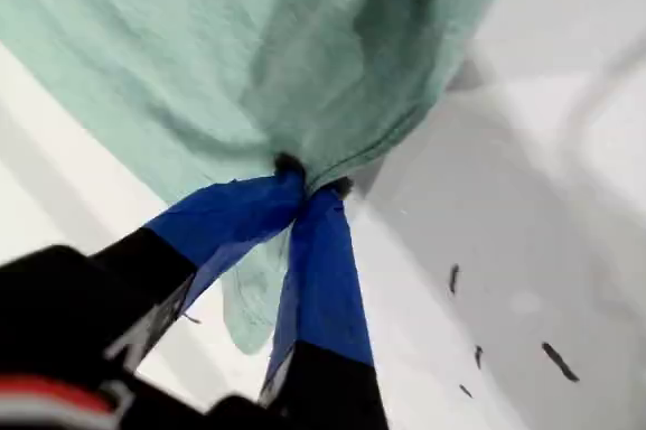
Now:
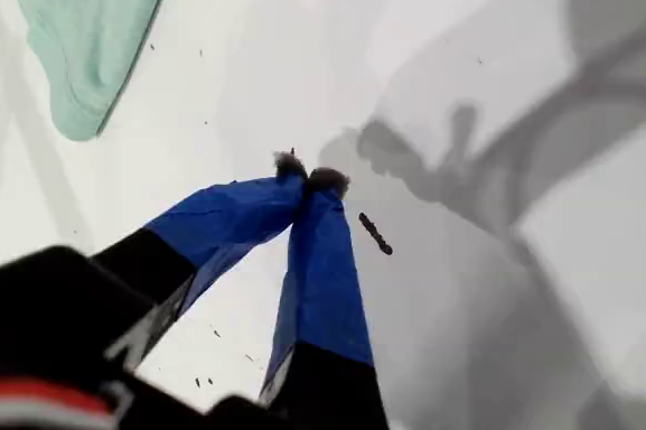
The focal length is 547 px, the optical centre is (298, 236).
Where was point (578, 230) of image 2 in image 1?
out of view
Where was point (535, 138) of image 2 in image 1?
out of view
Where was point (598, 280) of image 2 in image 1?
out of view
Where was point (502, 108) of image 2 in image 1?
out of view
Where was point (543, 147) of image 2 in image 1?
out of view
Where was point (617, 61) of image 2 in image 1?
out of view
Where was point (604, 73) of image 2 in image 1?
out of view
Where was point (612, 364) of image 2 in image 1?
out of view
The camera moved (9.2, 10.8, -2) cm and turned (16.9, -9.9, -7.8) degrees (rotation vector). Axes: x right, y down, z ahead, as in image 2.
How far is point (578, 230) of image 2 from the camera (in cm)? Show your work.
In image 1: out of view, so can't triangulate
Depth ≈ 15.3 cm
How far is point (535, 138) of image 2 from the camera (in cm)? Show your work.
In image 1: out of view, so can't triangulate
Depth ≈ 15.7 cm
